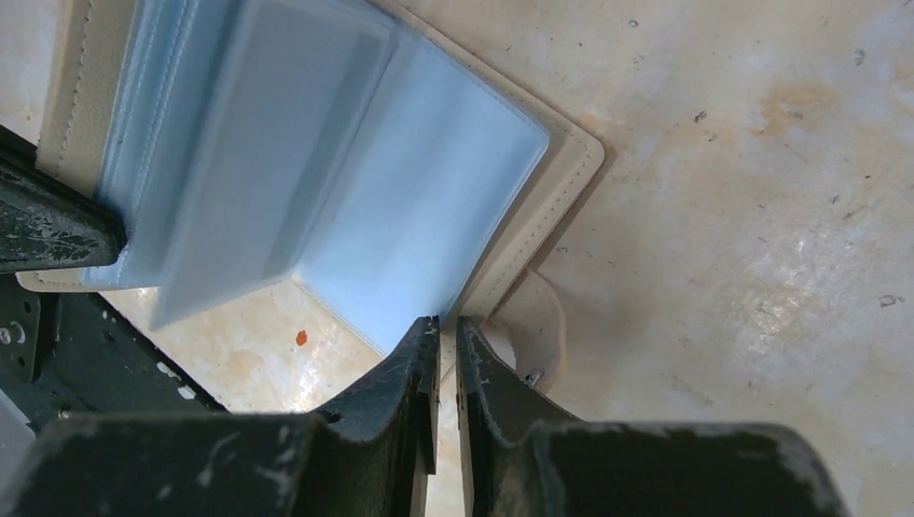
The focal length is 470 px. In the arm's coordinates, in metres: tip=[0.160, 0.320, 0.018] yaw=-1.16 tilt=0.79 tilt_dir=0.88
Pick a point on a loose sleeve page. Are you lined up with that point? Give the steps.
Loose sleeve page: at (269, 140)
Spot straight below the gripper: (448, 323)
Error right in the picture ≈ -0.037 m
Error up in the picture ≈ 0.056 m
Picture right, in the arm's axes = (cos(yaw), sin(yaw)) = (cos(-1.16), sin(-1.16)) = (0.399, -0.917)
Picture up, in the arm's axes = (-sin(yaw), cos(yaw)) = (0.917, 0.399)
Move = error right × picture right + error up × picture up = -0.037 × (0.399, -0.917) + 0.056 × (0.917, 0.399) = (0.037, 0.056) m
Goal = tip + move = (0.160, 0.320) + (0.037, 0.056) = (0.197, 0.376) m
Length of the move = √(0.037² + 0.056²) = 0.067 m
Lined up (within 0.02 m)? 0.067 ≥ 0.02, so no
